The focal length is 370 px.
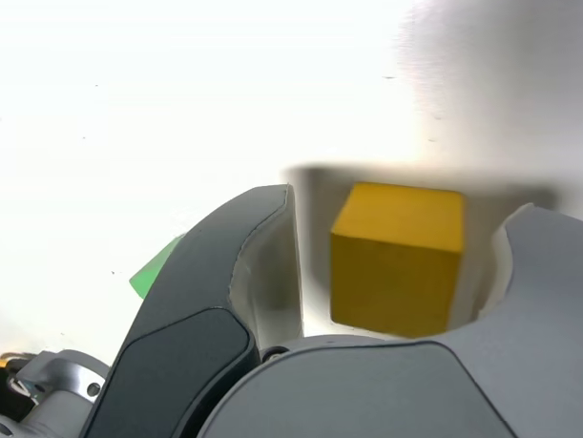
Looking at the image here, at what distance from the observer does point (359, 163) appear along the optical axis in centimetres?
14.6

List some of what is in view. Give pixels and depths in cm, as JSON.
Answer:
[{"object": "yellow cube", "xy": [398, 257], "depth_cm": 10.8}]

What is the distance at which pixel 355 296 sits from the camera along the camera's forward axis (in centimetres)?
12.0

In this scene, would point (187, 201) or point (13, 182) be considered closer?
point (187, 201)

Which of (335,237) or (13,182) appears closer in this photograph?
(335,237)

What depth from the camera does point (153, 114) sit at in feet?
0.556

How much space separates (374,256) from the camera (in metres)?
0.111

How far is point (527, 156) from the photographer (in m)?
0.123

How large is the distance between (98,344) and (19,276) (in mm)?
85

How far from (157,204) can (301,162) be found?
0.292 ft

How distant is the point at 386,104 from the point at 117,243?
0.591ft

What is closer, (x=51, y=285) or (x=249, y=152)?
(x=249, y=152)

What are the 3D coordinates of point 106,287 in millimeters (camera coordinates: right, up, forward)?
(-130, -48, 260)

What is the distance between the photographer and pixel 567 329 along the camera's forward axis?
6.0 centimetres

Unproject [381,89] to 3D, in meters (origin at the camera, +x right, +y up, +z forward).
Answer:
(0.031, 0.045, 0.129)

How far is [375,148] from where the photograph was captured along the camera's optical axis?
0.140 metres

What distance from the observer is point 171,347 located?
0.068 m

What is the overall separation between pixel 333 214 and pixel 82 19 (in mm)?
136
